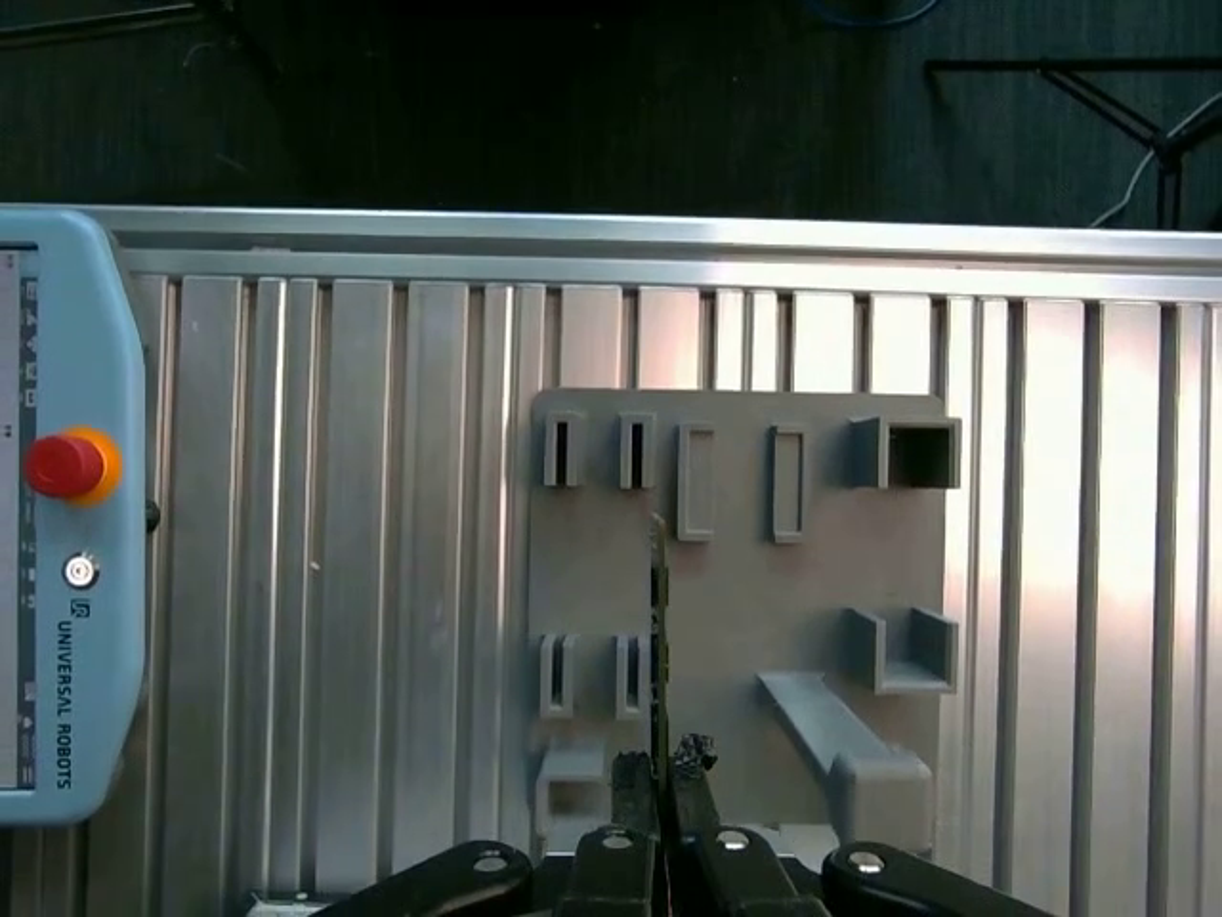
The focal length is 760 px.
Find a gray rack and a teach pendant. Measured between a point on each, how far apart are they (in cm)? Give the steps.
Gray rack: pixel (802, 574), depth ~ 37.9 cm
Teach pendant: pixel (60, 633), depth ~ 35.5 cm
Offset across the image ~ 35.8 cm
Depth offset = 37.9 - 35.5 = 2.4 cm
Distance = sqrt(offset across the image**2 + depth offset**2) = sqrt(35.8**2 + 2.4**2) = 35.9 cm
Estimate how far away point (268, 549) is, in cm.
38.7
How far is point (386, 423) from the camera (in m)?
0.388
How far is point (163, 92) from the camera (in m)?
1.192
